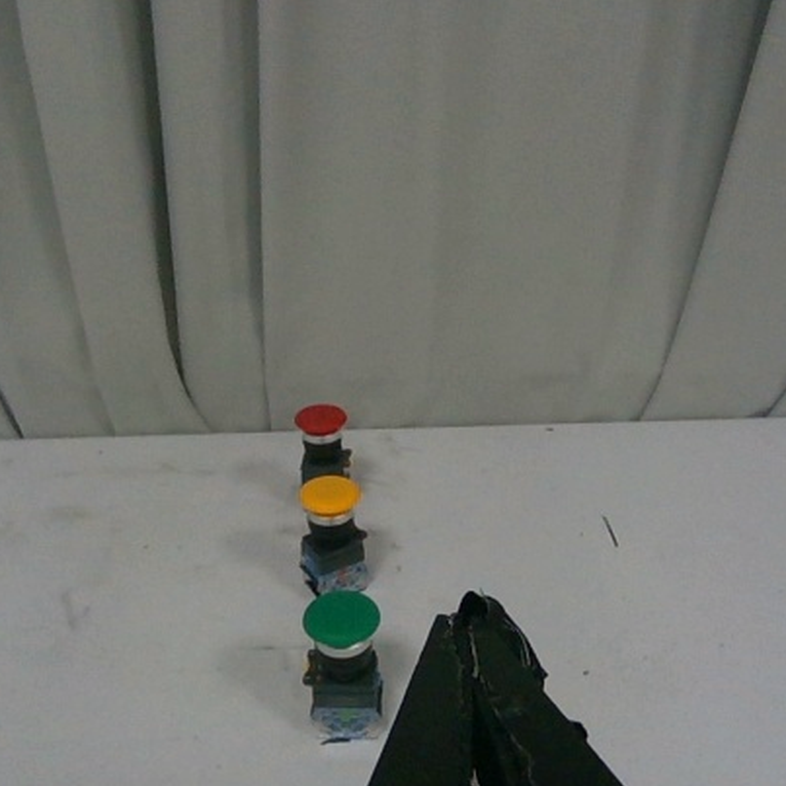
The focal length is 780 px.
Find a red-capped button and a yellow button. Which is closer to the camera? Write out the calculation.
Red-capped button: at (318, 418), depth: about 56.2 cm
Yellow button: at (328, 496), depth: about 47.5 cm
Compare the depths: 47.5 < 56.2
Answer: yellow button
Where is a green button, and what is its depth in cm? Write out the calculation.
Pixel: (340, 617)
Endpoints: (305, 620), (379, 620)
Size in pixels = 379 - 305 = 74 px
Real size: about 3.6 cm
Distance = focal length * real size / size in pixels = 780 * 3.6 / 74 = 37.9 cm
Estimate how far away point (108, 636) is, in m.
0.481
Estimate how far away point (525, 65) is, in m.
0.516
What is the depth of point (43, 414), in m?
0.682
